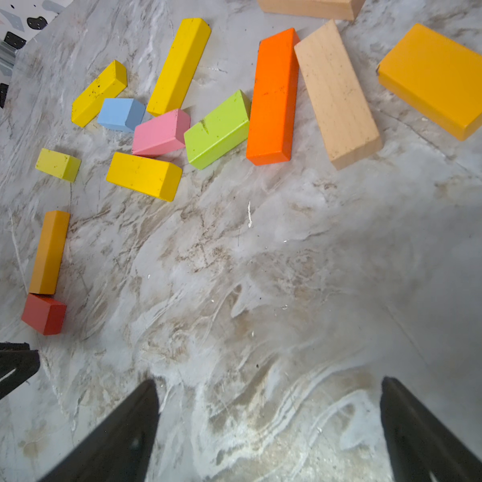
Operator: I'm curious how wide the green block located at column 221, row 131 is.
Robot: I'd estimate 3.3 centimetres.
Operator: From the image, estimate how long the orange block located at column 272, row 114 really is.
Robot: 9.1 centimetres.
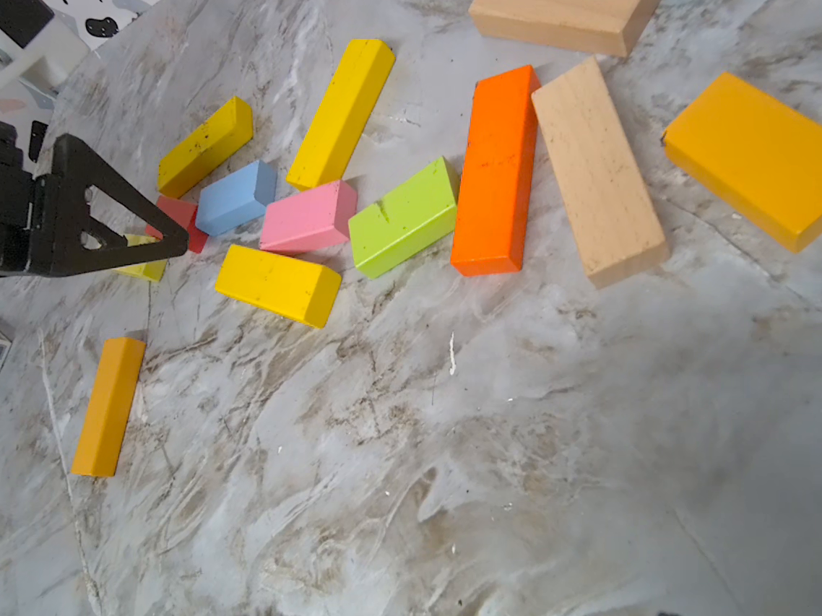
Operator: I'm curious how wide the orange bar located at column 498, row 172 is.
Robot: I'd estimate 3.1 centimetres.
Operator: From the image, estimate how long the orange bar located at column 498, row 172 really is.
Robot: 9.1 centimetres.
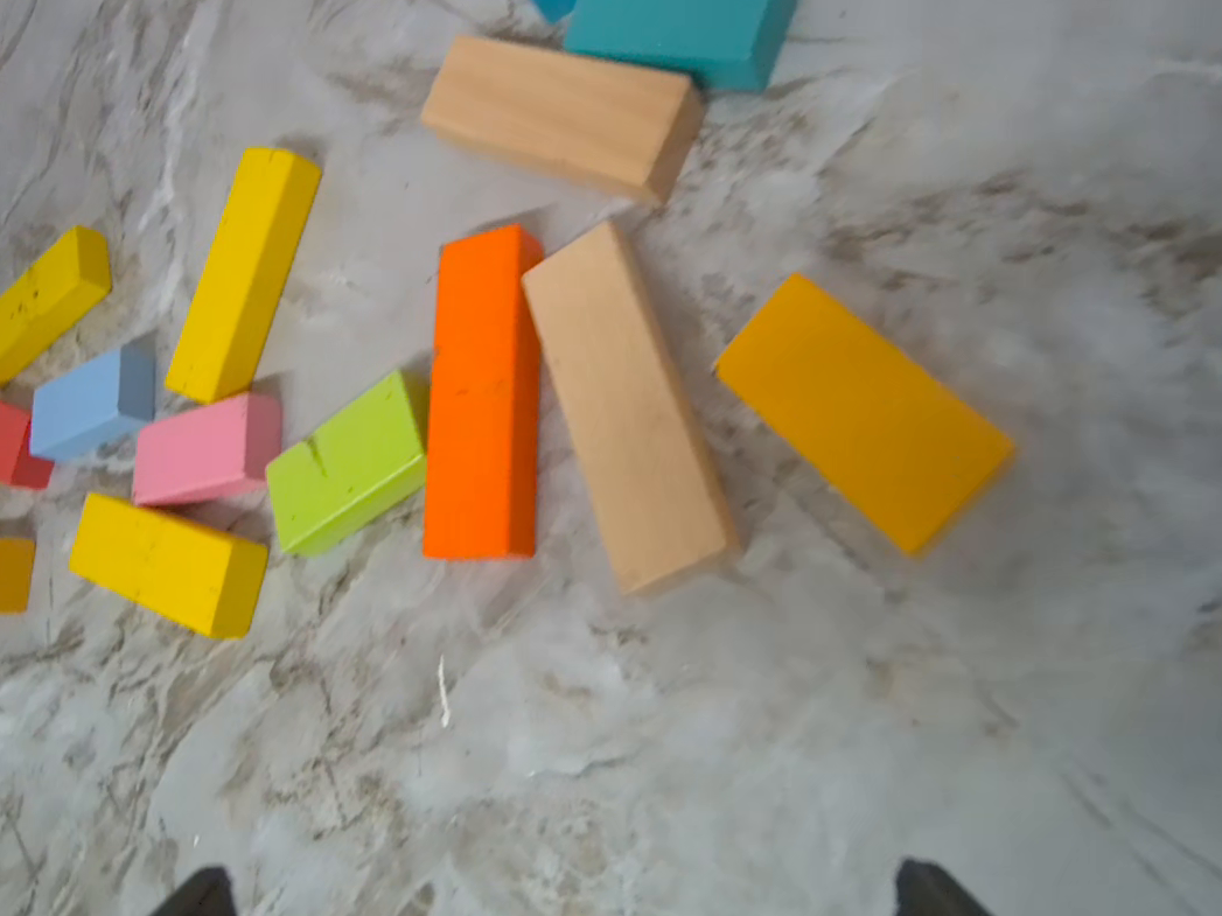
Operator: From the image, estimate how long the yellow block located at column 854, row 404 really is.
Robot: 5.9 centimetres.
